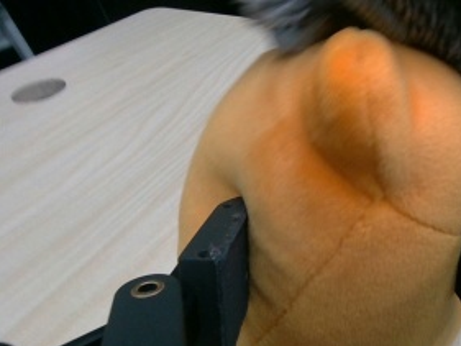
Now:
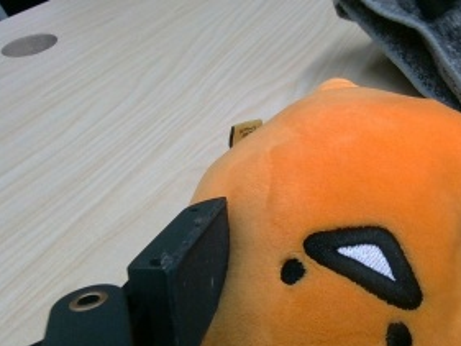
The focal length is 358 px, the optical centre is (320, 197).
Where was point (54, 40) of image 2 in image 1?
[63, 85]
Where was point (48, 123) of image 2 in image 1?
[47, 172]
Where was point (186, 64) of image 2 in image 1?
[189, 110]
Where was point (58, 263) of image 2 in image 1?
[39, 330]
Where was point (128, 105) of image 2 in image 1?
[128, 154]
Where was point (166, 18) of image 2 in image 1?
[173, 63]
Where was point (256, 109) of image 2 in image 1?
hidden
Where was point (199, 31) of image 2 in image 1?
[204, 76]
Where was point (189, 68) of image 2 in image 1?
[192, 114]
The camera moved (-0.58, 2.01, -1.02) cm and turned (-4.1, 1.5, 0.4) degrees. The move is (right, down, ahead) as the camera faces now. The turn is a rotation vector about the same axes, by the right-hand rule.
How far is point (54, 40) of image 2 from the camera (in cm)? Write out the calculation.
Match in image 1: (63, 85)
Lens distortion: small
Corrected for the turn = (63, 85) rotated by (4.1, -1.5, -0.4) degrees = (41, 56)
Parallax in y = 56 - 40 = 16 px
Pixels from centre = 56 - 197 = -141 px
Depth = (focal length · move down - pixels from centre · move ahead) / parallax = (358 · 2.01 - (-141) · (-1.02)) / 16 = (719.58 - 143.82) / 16 = 575.76 / 16 = 36.0 cm
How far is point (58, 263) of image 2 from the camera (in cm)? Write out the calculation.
Match in image 1: (39, 330)
Lens distortion: small
Corrected for the turn = (39, 330) rotated by (4.1, -1.5, -0.4) degrees = (31, 306)
Parallax in y = 306 - 263 = 43 px
Pixels from centre = 306 - 197 = 109 px
Depth = (focal length · move down - pixels from centre · move ahead) / parallax = (358 · 2.01 - 109 · (-1.02)) / 43 = (719.58 - (-111.18)) / 43 = 830.76 / 43 = 19.3 cm
